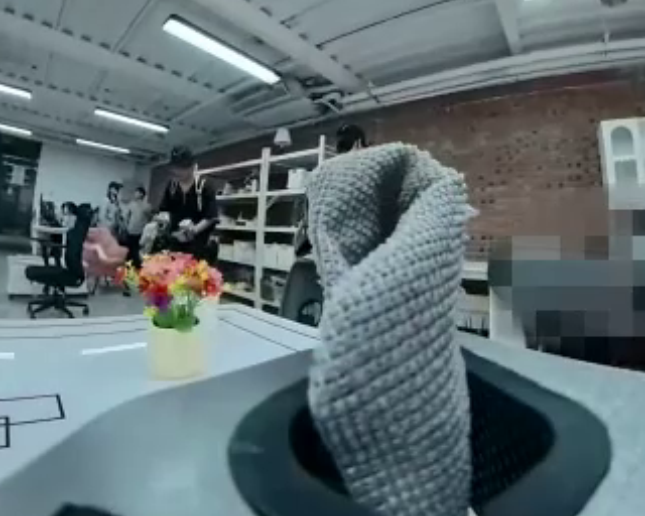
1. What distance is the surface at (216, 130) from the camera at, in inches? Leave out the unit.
223.3
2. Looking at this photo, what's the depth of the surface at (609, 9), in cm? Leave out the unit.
122.8
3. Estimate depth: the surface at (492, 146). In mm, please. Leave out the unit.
2529
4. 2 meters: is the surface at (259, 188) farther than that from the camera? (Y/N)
Y
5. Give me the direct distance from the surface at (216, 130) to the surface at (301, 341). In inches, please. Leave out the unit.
235.4
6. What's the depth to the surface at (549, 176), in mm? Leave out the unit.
2201
